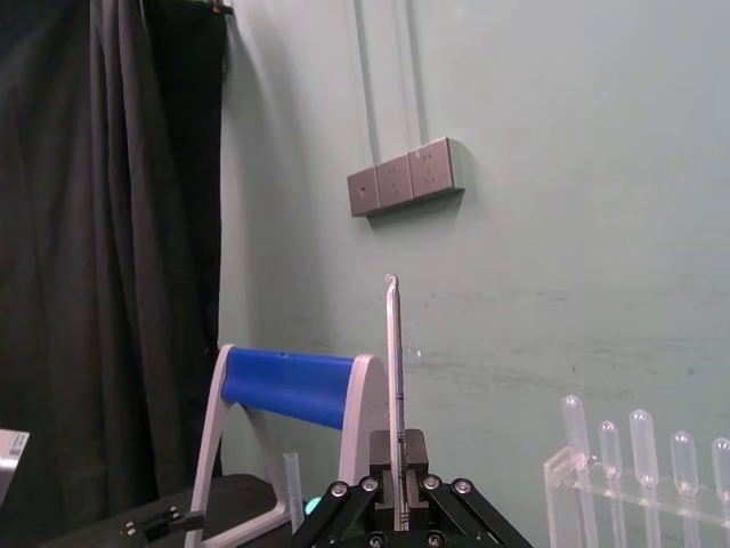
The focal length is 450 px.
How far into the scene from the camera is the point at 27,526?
1.031m

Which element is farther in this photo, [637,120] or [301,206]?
[301,206]

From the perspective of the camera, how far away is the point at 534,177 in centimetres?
68.9

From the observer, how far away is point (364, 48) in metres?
0.922

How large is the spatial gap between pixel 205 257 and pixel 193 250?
38 millimetres

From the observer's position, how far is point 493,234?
2.452ft

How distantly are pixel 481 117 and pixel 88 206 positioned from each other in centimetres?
95.5

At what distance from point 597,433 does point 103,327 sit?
40.10 inches

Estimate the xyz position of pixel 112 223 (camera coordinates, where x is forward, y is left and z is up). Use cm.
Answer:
(103.2, 59.5, 13.4)

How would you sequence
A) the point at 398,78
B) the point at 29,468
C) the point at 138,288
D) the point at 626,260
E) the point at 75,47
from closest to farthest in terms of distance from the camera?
the point at 626,260 < the point at 398,78 < the point at 138,288 < the point at 29,468 < the point at 75,47

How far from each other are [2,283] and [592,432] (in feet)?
4.127

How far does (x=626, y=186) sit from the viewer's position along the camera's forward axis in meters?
0.597

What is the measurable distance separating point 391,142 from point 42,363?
0.968 meters

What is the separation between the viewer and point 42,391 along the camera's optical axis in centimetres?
106.1

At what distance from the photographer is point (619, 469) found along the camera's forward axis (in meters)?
0.340

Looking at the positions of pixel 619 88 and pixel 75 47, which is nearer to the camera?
pixel 619 88

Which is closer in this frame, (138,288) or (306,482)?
(138,288)

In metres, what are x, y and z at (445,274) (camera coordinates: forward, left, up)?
(0.824, -0.139, 0.012)

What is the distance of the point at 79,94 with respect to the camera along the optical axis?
1.142 metres

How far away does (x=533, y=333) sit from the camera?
70.7 cm

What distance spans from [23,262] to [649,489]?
1278 millimetres

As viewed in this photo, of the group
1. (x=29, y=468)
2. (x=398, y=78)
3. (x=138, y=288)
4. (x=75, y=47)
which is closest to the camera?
(x=398, y=78)

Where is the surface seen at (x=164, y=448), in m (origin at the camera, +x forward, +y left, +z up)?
(0.937, 0.430, -0.350)
